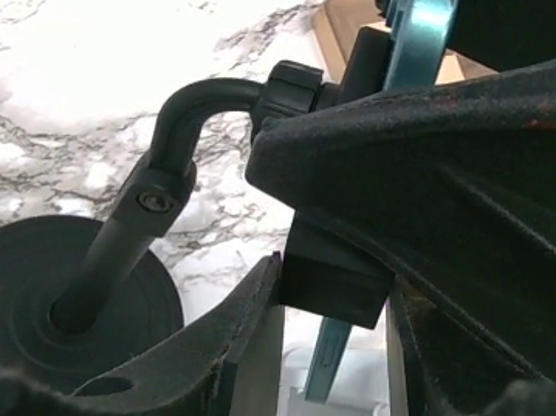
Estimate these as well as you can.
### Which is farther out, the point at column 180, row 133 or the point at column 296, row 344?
The point at column 296, row 344.

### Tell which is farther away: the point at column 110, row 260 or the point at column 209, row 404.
The point at column 110, row 260.

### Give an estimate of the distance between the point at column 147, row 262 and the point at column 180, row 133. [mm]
162 millimetres.

